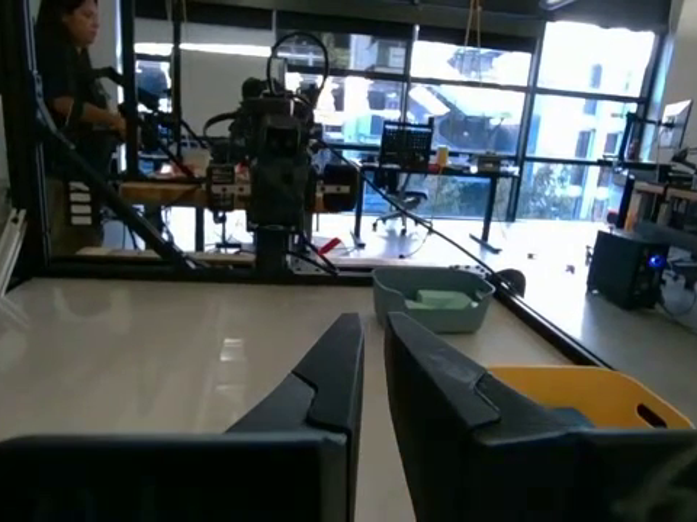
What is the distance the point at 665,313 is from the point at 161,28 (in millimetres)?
4271

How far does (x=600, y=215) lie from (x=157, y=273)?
4684 mm

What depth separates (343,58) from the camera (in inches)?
157.55

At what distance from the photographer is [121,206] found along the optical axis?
0.696 meters

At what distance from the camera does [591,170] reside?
14.525ft

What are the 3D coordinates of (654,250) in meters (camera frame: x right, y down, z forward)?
(2.129, -0.076, 3.305)

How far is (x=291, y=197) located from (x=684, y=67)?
4.636 m

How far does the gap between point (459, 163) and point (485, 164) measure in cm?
26.2

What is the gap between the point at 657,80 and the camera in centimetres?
415.1

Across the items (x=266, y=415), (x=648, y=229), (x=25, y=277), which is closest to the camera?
(x=266, y=415)

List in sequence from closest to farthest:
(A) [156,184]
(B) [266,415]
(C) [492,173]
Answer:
(B) [266,415], (A) [156,184], (C) [492,173]

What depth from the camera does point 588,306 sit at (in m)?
3.433

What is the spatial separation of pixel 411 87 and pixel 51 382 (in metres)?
4.110

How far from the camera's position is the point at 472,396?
0.067 metres

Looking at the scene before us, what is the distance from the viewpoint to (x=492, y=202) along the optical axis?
417.8cm

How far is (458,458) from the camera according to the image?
6.2 cm

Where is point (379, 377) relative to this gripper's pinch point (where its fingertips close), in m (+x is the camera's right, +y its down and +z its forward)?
(0.024, 0.104, 0.383)

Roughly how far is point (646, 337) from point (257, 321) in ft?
10.028

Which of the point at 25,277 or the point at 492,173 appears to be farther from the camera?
the point at 492,173

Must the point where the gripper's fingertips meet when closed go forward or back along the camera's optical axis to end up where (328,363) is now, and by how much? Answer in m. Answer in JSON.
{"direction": "back", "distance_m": 0.031}

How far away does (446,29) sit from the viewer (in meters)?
4.046

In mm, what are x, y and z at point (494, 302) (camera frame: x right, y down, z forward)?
(232, 66, 758)

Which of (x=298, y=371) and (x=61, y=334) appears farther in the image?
(x=61, y=334)

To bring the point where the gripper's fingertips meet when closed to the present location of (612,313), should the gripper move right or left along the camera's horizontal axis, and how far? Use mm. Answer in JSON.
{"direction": "right", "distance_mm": 1820}

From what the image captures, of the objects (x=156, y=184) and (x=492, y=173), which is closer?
(x=156, y=184)

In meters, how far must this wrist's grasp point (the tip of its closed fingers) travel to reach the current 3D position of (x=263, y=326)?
0.506

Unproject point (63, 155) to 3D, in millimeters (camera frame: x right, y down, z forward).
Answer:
(-407, -150, 658)
